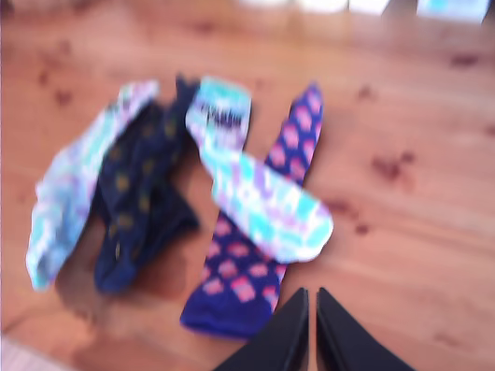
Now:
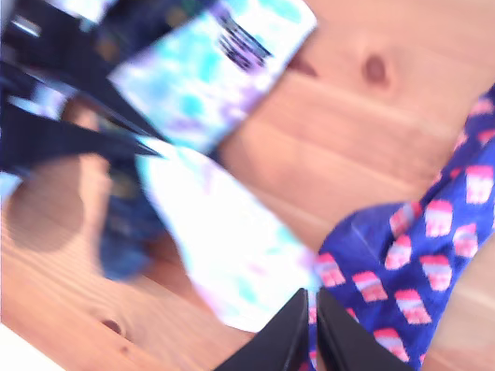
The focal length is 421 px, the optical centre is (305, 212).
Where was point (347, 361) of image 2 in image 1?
on the gripper
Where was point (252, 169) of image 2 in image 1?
[198, 208]
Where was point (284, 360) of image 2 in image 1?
on the gripper
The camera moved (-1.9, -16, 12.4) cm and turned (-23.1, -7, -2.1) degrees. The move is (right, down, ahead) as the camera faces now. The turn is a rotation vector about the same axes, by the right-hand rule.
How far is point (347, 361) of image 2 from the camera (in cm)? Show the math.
Match in image 1: it moves with the camera, so can't triangulate
Depth by eye ≈ 8.7 cm
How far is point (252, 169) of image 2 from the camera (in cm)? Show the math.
Match in image 1: (198, 208)
Lens distortion: small
Without the rotation = (198, 208) rotated by (23.1, 7, 2.1) degrees = (248, 26)
Parallax in y = 26 − 169 = -143 px
Pixels from centre = 26 − 212 = -186 px
Depth = (focal length × move down − pixels from centre × move ahead) / parallax = (421 × (-16) − (-186) × 12.4) / (-143) = (-6736 − (-2306.4)) / (-143) = -4429.6 / (-143) = 31.0 cm
